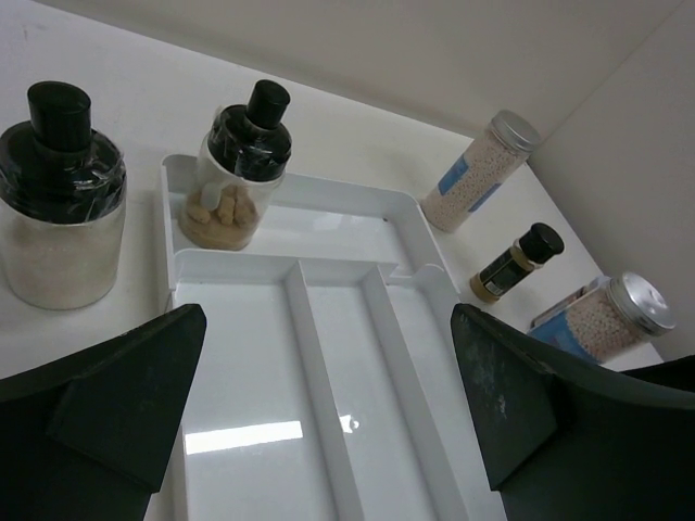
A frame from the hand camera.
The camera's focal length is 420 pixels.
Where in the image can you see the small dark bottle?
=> (515,261)
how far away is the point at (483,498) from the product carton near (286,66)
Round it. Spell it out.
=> No product carton in view
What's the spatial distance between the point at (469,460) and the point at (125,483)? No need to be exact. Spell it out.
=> Three hundred eighteen millimetres
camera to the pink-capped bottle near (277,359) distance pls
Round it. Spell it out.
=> No pink-capped bottle in view
